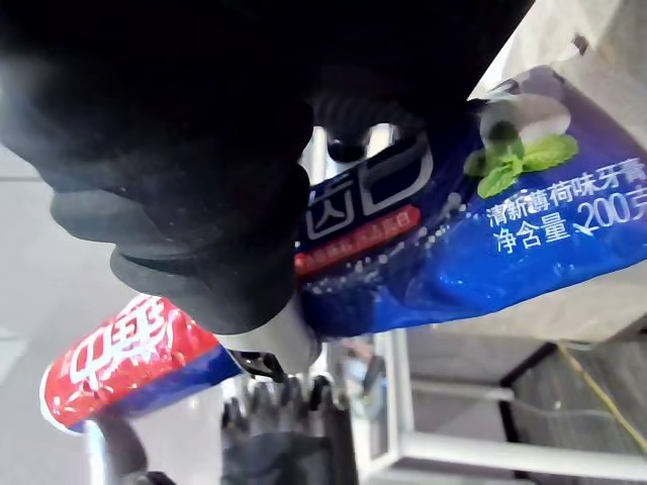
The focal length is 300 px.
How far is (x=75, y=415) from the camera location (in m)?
0.155

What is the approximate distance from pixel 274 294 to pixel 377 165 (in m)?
0.063

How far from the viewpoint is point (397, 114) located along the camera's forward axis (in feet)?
0.284

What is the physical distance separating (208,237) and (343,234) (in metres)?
0.065

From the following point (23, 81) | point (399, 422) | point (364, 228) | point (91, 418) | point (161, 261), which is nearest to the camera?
point (23, 81)

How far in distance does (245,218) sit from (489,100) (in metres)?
0.097

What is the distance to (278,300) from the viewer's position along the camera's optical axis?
83mm

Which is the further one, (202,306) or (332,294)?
(332,294)

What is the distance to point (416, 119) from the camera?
92 millimetres

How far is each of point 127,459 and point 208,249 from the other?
0.173m

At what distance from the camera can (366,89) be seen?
2.78 inches

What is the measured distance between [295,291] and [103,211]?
0.183 ft

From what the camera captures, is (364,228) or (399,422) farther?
(399,422)

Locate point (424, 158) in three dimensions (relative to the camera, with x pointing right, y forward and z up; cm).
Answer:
(3.7, 10.6, 3.3)

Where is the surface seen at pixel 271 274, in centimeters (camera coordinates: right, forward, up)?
(-1.1, 7.5, -0.5)

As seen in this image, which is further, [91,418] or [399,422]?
[399,422]

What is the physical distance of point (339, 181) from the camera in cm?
11.8

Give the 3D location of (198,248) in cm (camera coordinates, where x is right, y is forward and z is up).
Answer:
(-2.3, 6.0, 0.1)

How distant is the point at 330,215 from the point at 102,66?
86 millimetres

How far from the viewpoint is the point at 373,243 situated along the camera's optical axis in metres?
0.114

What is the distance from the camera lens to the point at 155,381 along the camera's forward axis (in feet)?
0.462

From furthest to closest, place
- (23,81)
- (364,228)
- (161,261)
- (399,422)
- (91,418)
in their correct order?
(399,422), (91,418), (364,228), (161,261), (23,81)

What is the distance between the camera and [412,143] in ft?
0.349
